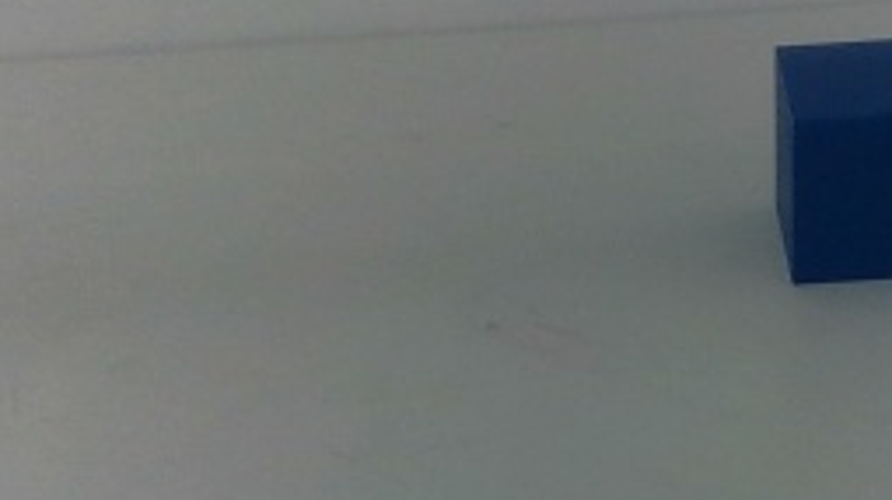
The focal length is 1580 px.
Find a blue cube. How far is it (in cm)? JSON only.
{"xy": [879, 110], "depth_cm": 42.2}
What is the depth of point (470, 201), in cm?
50.6
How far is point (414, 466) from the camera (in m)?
0.39
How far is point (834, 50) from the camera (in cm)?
45.8
